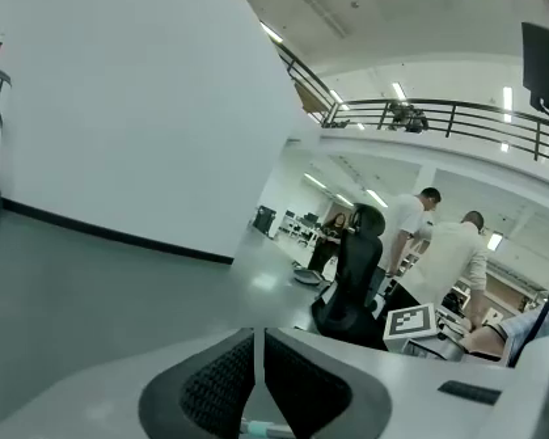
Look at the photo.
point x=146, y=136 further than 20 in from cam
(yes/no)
yes
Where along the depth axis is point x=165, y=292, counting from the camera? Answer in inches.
Looks like 49.7 in.
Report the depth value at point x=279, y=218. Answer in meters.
Somewhere near 5.700 m.
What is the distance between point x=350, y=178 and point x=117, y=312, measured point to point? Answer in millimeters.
About 5575 mm.
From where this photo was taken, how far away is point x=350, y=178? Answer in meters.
Around 5.272 m.
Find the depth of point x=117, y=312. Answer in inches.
It's roughly 34.0 in from the lens.
